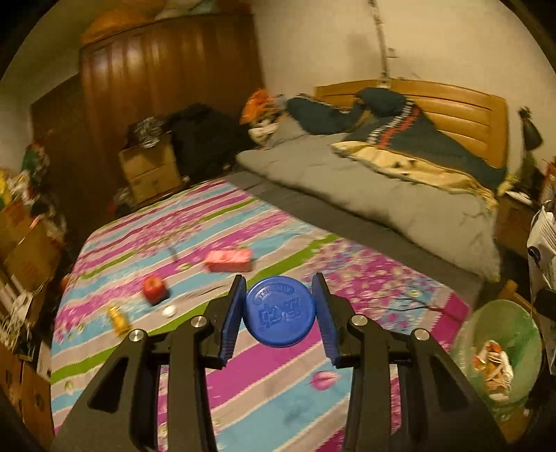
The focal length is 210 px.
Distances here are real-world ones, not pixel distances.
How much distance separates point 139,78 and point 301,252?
7.010 feet

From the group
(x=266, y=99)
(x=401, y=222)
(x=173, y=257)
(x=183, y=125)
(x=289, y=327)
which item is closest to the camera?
(x=289, y=327)

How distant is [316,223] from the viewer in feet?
2.385

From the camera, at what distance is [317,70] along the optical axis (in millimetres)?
1429

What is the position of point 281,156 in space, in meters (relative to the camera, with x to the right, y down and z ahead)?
(0.004, -0.405, 1.141)

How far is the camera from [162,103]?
60.86 inches

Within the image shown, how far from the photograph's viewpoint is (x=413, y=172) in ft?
2.331

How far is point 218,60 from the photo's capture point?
164.0 centimetres

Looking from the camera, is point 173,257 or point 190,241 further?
point 190,241

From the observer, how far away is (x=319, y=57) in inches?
52.76

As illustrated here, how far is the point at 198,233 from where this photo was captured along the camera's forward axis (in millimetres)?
767

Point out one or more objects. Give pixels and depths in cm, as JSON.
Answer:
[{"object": "striped bedsheet", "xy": [243, 365], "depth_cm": 32.5}, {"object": "red apple", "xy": [155, 289], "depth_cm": 47.2}, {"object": "round blue lid", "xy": [280, 311], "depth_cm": 9.9}, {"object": "grey quilt", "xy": [365, 188], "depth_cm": 70.8}, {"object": "small white scrap", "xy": [169, 310], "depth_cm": 45.9}, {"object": "small yellow packet", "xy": [118, 318], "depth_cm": 38.7}]

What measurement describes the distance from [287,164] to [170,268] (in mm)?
731

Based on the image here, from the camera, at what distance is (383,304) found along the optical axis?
40.1 centimetres

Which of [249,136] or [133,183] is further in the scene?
[249,136]

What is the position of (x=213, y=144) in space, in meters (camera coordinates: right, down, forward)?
(-0.556, -0.709, 1.619)

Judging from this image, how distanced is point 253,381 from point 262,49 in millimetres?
2761

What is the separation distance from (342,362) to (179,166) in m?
1.820
